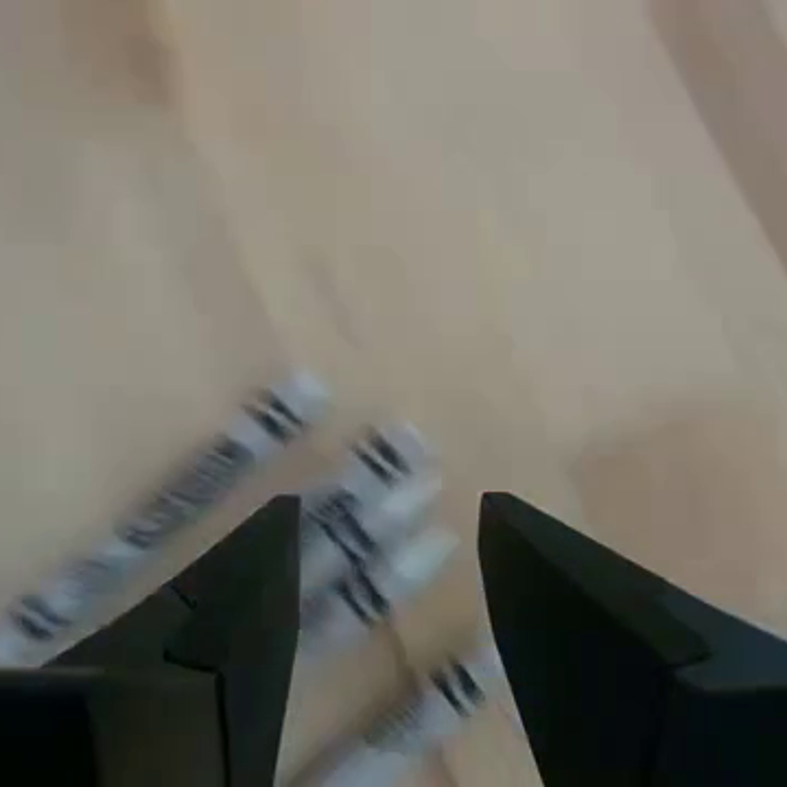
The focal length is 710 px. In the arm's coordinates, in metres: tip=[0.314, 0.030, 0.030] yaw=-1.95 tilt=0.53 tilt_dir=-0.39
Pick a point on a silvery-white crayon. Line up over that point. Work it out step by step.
Silvery-white crayon: at (377, 586)
Going straight down, the gripper lands at: (385, 519)
Gap right in the picture ≈ -0.002 m
Gap up in the picture ≈ -0.014 m
Picture right, in the arm's axes = (cos(yaw), sin(yaw)) = (cos(-1.95), sin(-1.95)) = (-0.370, -0.929)
Picture up, in the arm's axes = (-sin(yaw), cos(yaw)) = (0.929, -0.370)
Move = gap right × picture right + gap up × picture up = -0.002 × (-0.370, -0.929) + (-0.014) × (0.929, -0.370) = (-0.012, 0.007) m
Target = tip + move = (0.314, 0.030) + (-0.012, 0.007) = (0.302, 0.037) m
Distance to move = √((-0.012)² + 0.007²) = 0.014 m
Lined up before moving (within 0.02 m)? 0.014 < 0.02, so yes
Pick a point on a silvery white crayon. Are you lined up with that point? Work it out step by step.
Silvery white crayon: at (285, 405)
Going straight down, the gripper lands at: (385, 519)
Gap right in the picture ≈ -0.021 m
Gap up in the picture ≈ 0.024 m
Picture right, in the arm's axes = (cos(yaw), sin(yaw)) = (cos(-1.95), sin(-1.95)) = (-0.370, -0.929)
Picture up, in the arm's axes = (-sin(yaw), cos(yaw)) = (0.929, -0.370)
Move = gap right × picture right + gap up × picture up = -0.021 × (-0.370, -0.929) + 0.024 × (0.929, -0.370) = (0.030, 0.011) m
Target = tip + move = (0.314, 0.030) + (0.030, 0.011) = (0.344, 0.041) m
Distance to move = √(0.030² + 0.011²) = 0.032 m
Lined up (within 0.02 m)? 0.032 ≥ 0.02, so no
